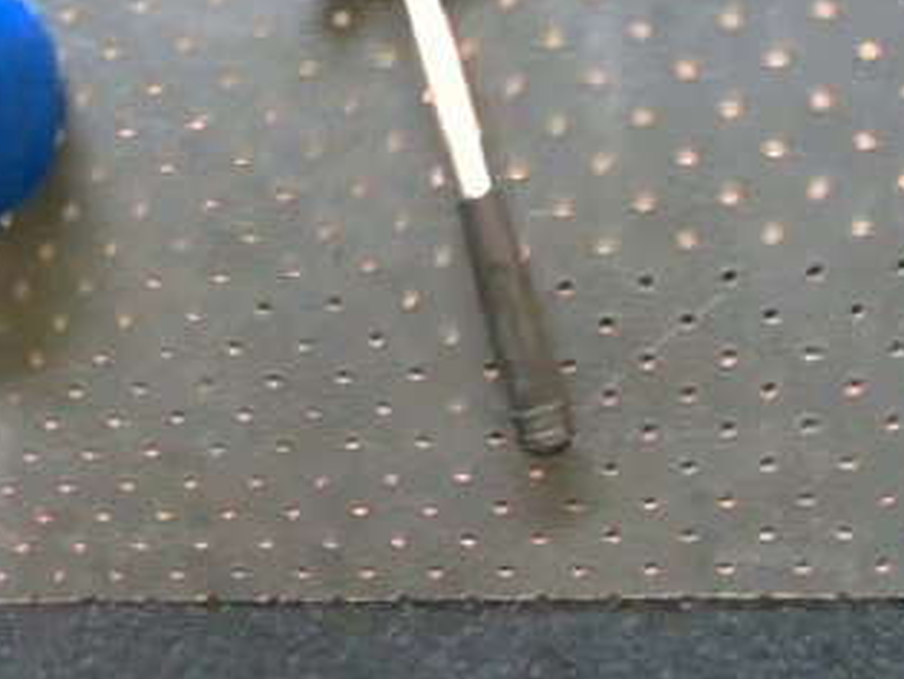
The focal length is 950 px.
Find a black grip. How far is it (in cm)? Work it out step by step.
Location: (511, 303)
Edges: (479, 198), (553, 452)
Span in pixels = √((553 - 479)² + (452 - 198)²) = 265 px
Physical span ≈ 8.7 cm
Depth = focal length · physical span / span in pixels = 950 · 8.7 / 265 = 31.2 cm
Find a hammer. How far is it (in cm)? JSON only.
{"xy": [528, 384], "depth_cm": 31.0}
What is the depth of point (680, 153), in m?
0.28
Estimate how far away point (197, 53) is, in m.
0.30
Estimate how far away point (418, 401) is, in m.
0.33
